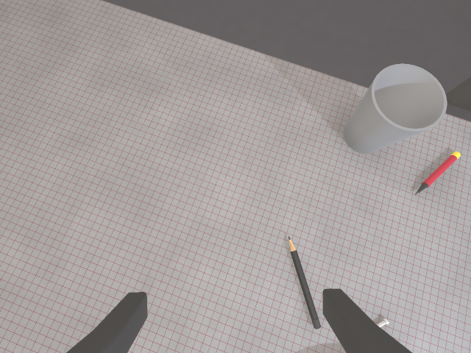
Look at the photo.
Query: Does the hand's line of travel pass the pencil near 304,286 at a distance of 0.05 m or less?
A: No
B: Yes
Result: A
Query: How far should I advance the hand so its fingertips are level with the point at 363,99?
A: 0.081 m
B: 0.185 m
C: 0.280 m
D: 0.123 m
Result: B
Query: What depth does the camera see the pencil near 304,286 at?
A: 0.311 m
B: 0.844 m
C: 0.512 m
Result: A
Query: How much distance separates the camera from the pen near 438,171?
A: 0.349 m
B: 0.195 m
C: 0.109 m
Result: A
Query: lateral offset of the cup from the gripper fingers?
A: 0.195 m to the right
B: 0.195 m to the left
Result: A
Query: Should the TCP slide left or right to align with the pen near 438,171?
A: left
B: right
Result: B
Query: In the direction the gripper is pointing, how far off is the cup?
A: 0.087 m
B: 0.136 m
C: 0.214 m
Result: C
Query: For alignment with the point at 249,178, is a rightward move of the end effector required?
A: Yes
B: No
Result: A
